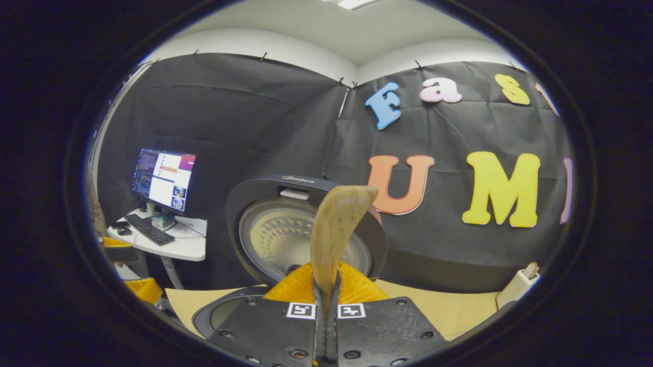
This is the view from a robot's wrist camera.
Operator: Give the depth of pixel (394, 266) relative to the camera.
A. 30.9 cm
B. 65.7 cm
C. 14.5 cm
D. 6.8 cm
Robot: B.
Operator: What is the true 3D distance from pixel (212, 157) to pixel (442, 153)?
A. 28.3 cm
B. 131.7 cm
C. 61.0 cm
Robot: B.
Operator: What's the distance from my viewpoint to pixel (355, 100)?
A. 108.1 cm
B. 68.5 cm
C. 43.5 cm
Robot: A.
Operator: Tell me how much more distant pixel (216, 231) is than pixel (404, 273).
A. 9.6 cm
B. 17.8 cm
C. 33.1 cm
Robot: C.
Operator: If you stretched a string from pixel (355, 100) straight to pixel (419, 181), how long would it be?
A. 337.2 cm
B. 90.9 cm
C. 175.1 cm
Robot: B.
Operator: Between pixel (394, 266) and pixel (404, 273), what's the distance?
A. 13.4 cm
B. 6.5 cm
Robot: B.
